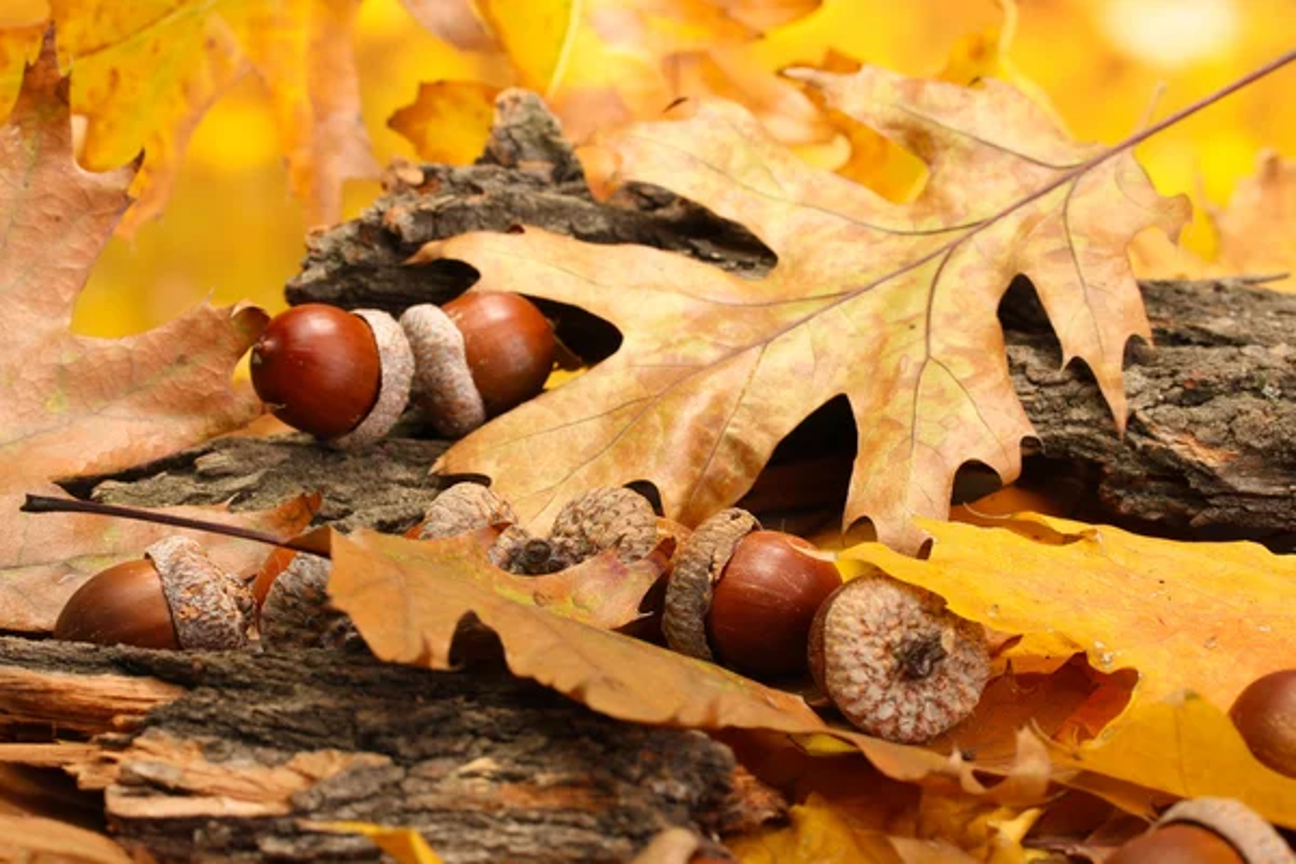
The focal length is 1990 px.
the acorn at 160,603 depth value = 22 cm
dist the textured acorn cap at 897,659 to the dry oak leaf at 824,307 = 6 cm
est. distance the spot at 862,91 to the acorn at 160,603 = 12 cm
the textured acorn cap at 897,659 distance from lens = 21 cm
